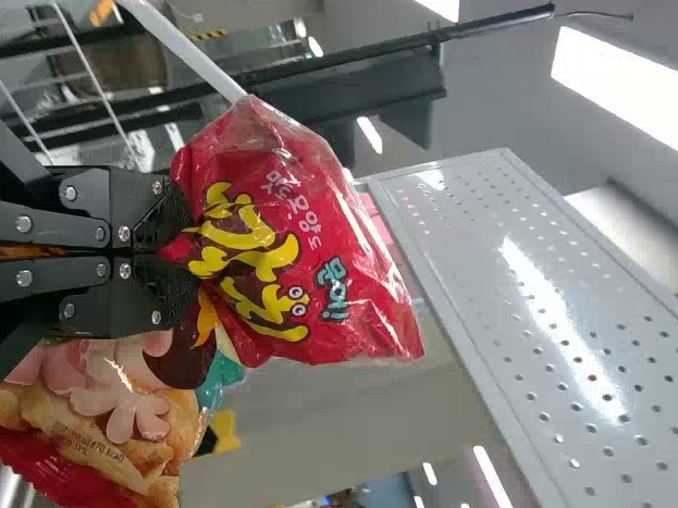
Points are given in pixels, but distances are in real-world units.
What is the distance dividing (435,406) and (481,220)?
4.384 ft

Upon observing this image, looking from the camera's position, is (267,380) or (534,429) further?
(267,380)

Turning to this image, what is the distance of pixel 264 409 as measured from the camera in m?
1.417

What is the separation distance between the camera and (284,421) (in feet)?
4.644

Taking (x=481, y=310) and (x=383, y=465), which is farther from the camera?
(x=383, y=465)

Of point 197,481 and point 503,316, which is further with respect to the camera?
point 197,481

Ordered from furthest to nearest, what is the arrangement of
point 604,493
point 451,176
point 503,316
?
point 451,176 > point 503,316 > point 604,493

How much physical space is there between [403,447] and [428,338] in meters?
0.563

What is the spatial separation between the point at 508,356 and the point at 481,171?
0.854 feet

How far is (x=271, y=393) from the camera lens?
1453 mm

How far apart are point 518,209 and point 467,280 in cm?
12.3

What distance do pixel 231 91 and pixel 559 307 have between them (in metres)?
0.358

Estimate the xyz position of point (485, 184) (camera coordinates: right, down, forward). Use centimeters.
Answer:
(16.9, -8.0, 49.1)

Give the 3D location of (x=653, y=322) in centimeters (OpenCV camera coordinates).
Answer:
(25.1, 5.5, 33.8)

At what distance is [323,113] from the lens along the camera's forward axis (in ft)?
5.320

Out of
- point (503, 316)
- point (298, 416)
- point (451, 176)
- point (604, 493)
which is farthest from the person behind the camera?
point (298, 416)

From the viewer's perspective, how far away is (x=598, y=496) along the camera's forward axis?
0.252 m

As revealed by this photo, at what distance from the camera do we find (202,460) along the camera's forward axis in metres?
1.448

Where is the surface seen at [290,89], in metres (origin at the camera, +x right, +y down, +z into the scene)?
(-0.185, -0.624, 1.615)

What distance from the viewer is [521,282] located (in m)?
0.380

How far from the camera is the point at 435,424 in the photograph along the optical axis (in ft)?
5.623

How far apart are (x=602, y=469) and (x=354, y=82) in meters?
1.600

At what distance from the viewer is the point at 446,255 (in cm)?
41.3
